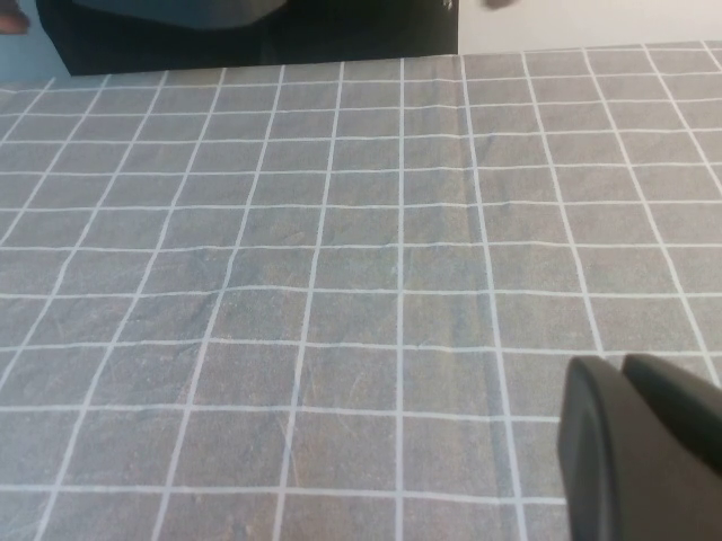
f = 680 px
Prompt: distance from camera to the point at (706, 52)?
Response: Roughly 25.7in from the viewpoint.

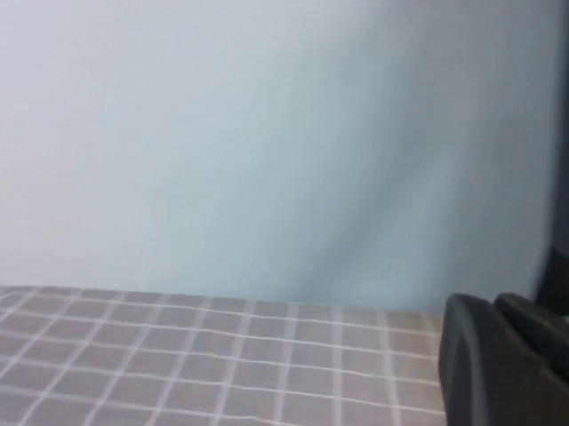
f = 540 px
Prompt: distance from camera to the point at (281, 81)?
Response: Roughly 19.8in from the viewpoint.

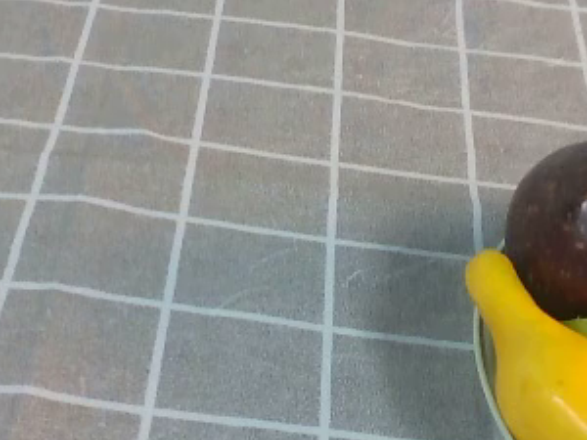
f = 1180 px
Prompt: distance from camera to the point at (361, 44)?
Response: Roughly 18.2in from the viewpoint.

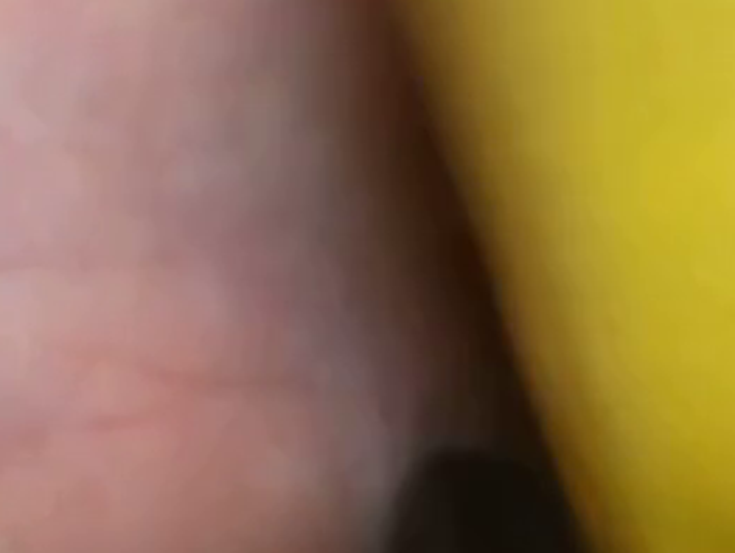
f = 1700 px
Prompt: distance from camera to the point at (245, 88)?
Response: Roughly 3.9in from the viewpoint.

